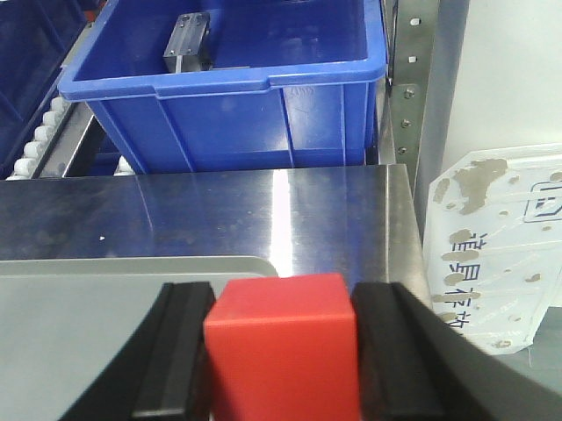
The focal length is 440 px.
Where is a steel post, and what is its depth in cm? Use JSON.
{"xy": [407, 78], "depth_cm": 61.8}
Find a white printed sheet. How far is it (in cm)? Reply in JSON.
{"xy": [495, 245], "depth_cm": 91.3}
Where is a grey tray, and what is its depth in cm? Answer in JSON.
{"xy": [105, 306], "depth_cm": 42.8}
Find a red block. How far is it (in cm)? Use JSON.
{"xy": [282, 346], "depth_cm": 9.8}
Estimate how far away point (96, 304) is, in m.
0.431
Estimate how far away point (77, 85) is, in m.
0.485
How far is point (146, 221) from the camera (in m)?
0.514
